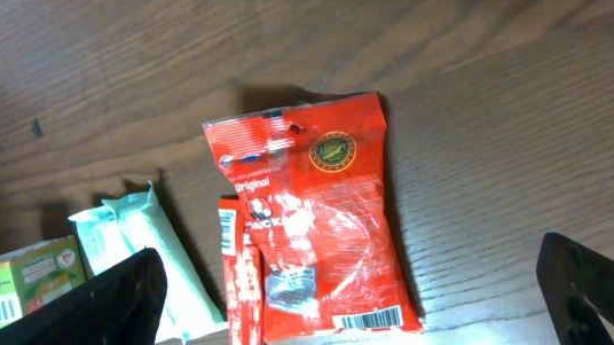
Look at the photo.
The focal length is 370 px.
If a robot that mixes up left and right were told to grab the one on the left in this view, which of the green packet at pixel x=28, y=276 or the red pouch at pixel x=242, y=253 would it grab?

The red pouch

Which direction, right or left as seen in the image, should the red pouch be nudged to get it farther from the green packet at pixel x=28, y=276?

Right

